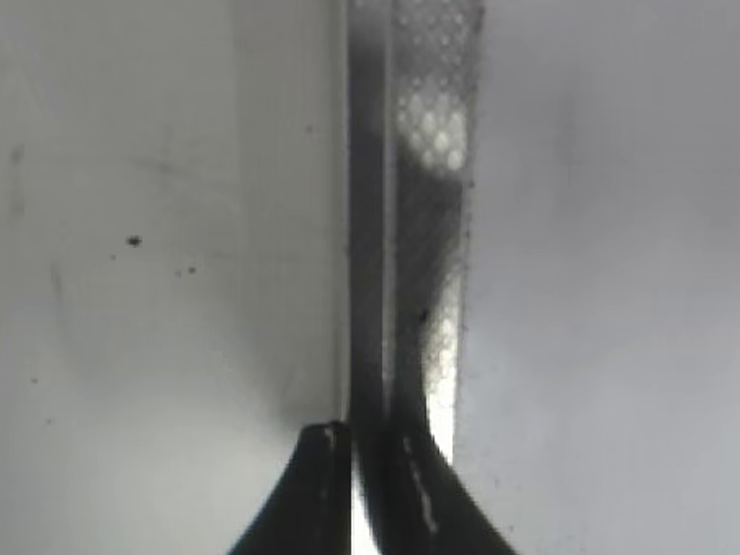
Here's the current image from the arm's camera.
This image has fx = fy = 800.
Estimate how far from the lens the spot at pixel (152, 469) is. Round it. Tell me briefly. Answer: Depth: 0.13 m.
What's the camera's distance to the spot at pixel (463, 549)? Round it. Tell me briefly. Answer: Looks like 0.09 m.
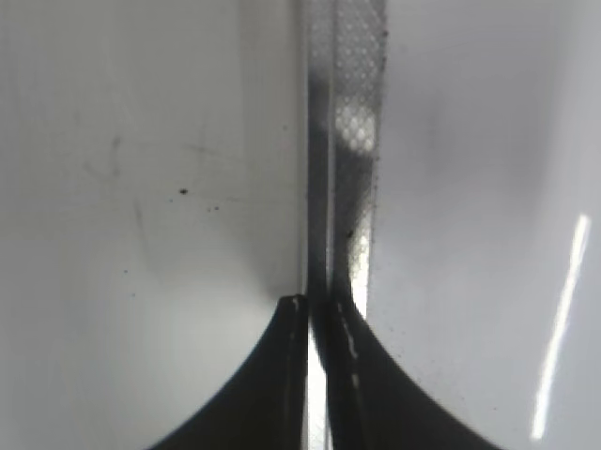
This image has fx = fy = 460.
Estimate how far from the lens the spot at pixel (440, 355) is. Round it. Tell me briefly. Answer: Depth: 0.13 m.
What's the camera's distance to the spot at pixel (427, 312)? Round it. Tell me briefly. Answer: Looks like 0.13 m.
